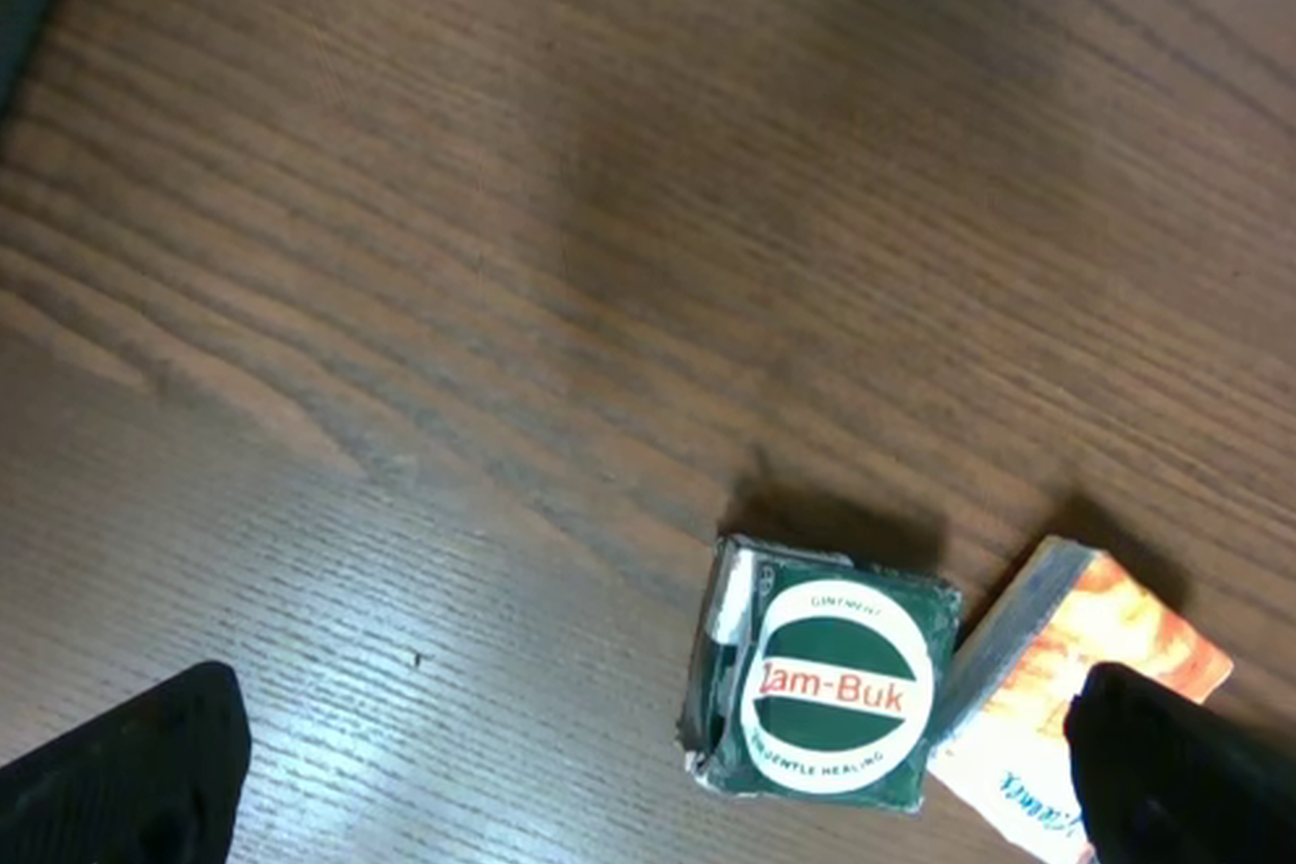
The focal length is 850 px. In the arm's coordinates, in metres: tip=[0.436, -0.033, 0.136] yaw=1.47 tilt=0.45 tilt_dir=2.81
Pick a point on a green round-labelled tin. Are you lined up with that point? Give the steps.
Green round-labelled tin: pixel (826, 689)
Going straight down, the gripper lands at: (590, 525)
Error right in the picture ~ 0.058 m
Error up in the picture ~ -0.037 m
Picture right, in the arm's axes = (cos(yaw), sin(yaw)) = (cos(1.47), sin(1.47)) = (0.101, 0.995)
Picture up, in the arm's axes = (-sin(yaw), cos(yaw)) = (-0.995, 0.101)
Move = error right * picture right + error up * picture up = 0.058 * (0.101, 0.995) + (-0.037) * (-0.995, 0.101) = (0.043, 0.054) m
Target = tip + move = (0.436, -0.033) + (0.043, 0.054) = (0.479, 0.021) m
Distance to move = sqrt(0.043**2 + 0.054**2) = 0.069 m
Lined up (within 0.02 m)? 0.069 >= 0.02, so no
